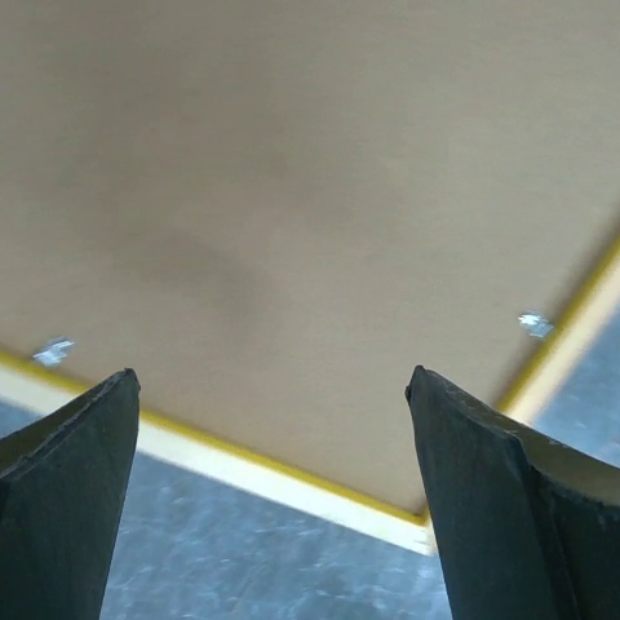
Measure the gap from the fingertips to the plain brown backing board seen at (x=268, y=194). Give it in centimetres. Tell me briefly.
Estimated at 10.5 cm.
